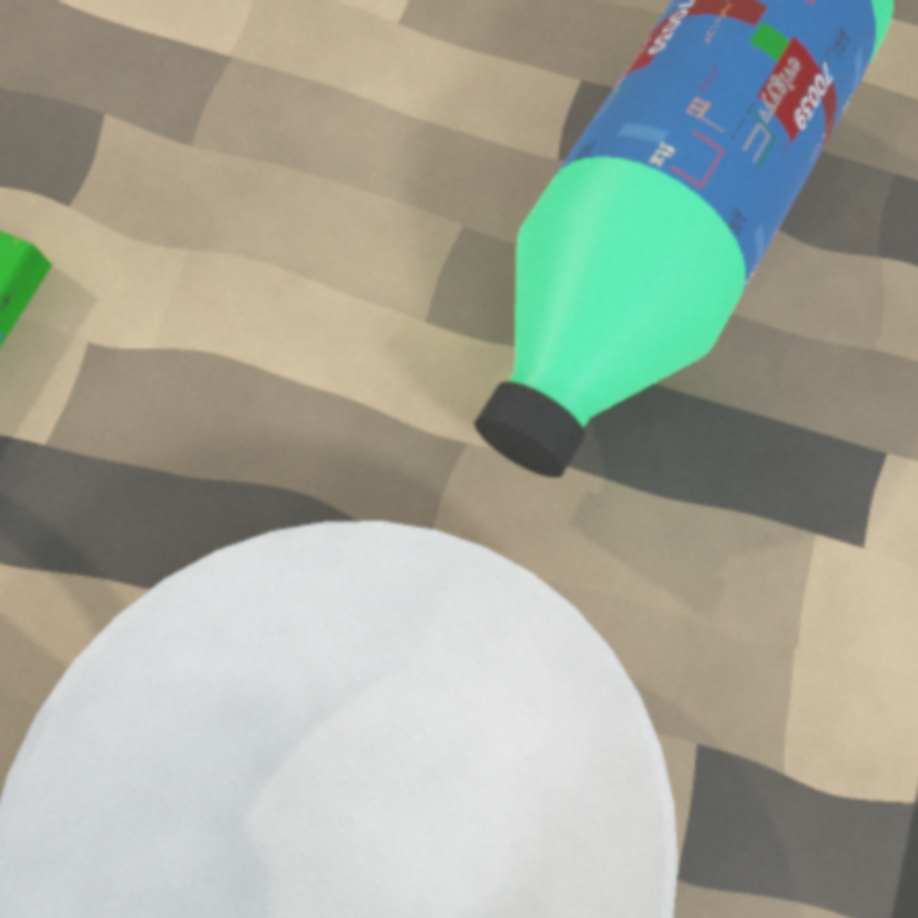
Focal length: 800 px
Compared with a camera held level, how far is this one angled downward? 74°
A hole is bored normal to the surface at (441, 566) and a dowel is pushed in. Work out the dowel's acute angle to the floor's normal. 58°
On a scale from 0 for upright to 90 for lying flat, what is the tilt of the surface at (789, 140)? 48°
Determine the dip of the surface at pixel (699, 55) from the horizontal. 22°
